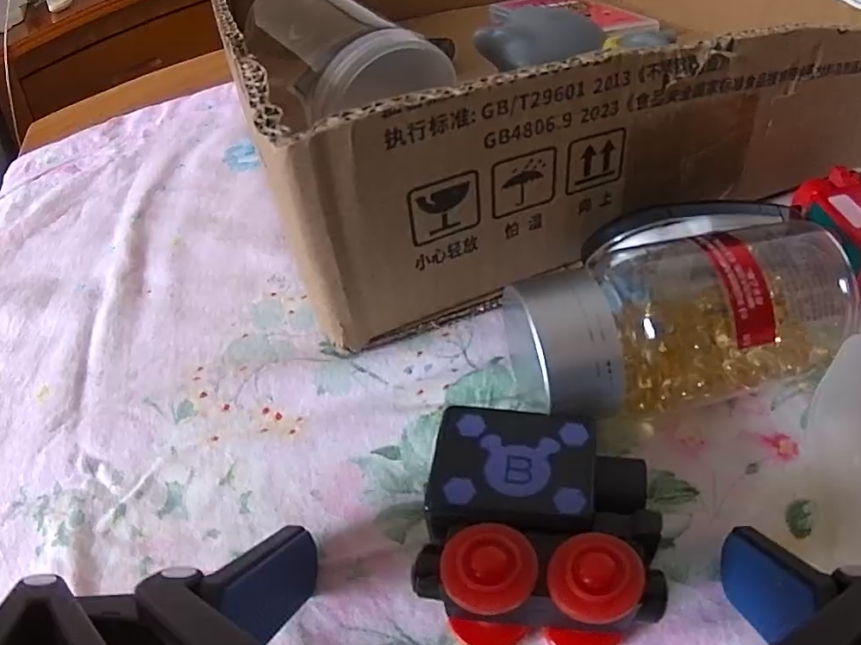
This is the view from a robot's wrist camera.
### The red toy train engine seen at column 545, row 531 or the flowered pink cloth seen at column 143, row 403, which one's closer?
The red toy train engine is nearer.

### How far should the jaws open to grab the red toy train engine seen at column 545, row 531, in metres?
0.049 metres or so.

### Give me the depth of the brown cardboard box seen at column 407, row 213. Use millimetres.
It's 159 millimetres away.

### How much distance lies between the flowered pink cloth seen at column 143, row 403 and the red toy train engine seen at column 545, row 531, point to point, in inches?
Just about 5.3 inches.

